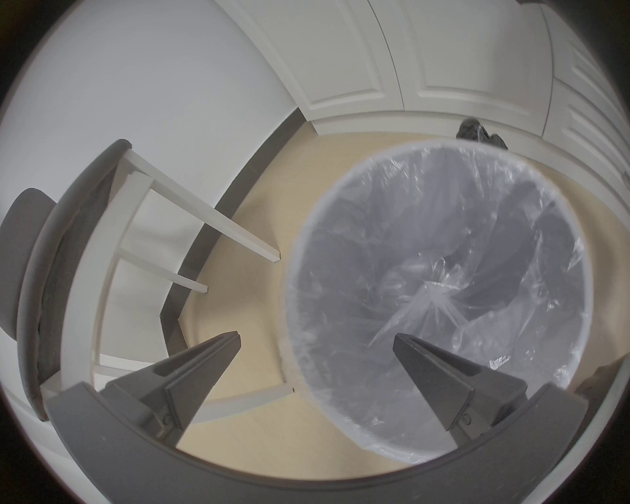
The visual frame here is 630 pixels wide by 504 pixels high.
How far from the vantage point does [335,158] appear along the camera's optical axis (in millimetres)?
544

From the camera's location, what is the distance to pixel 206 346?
6.5 cm

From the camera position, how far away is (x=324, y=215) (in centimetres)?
13.7

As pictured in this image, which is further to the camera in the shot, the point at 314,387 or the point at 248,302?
the point at 248,302

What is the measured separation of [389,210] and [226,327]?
54.5 centimetres

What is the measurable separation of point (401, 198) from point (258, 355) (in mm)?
451

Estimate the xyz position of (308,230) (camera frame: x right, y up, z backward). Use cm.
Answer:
(-0.5, 1.7, -13.2)

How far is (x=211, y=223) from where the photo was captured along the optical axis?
1.008 ft

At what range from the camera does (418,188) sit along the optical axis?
14.1 centimetres

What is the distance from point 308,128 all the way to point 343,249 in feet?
2.864

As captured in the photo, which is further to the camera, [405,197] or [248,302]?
[248,302]

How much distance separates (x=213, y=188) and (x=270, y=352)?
0.641 m

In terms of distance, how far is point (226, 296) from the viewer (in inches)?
20.58

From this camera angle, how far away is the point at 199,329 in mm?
531

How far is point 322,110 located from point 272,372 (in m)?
0.836

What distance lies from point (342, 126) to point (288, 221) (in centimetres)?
44.0

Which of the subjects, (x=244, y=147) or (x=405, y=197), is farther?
(x=244, y=147)

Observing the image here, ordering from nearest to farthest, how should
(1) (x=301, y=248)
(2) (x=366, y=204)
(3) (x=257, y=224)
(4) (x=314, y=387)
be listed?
(4) (x=314, y=387) → (1) (x=301, y=248) → (2) (x=366, y=204) → (3) (x=257, y=224)

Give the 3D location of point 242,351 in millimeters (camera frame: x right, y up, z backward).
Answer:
(-199, -274, -405)

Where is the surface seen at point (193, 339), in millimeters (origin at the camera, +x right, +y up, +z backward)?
(-473, -338, -527)

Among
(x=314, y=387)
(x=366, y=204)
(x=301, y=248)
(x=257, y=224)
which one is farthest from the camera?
(x=257, y=224)

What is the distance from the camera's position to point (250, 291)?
475 mm

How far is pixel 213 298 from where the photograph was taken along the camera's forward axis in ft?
1.820
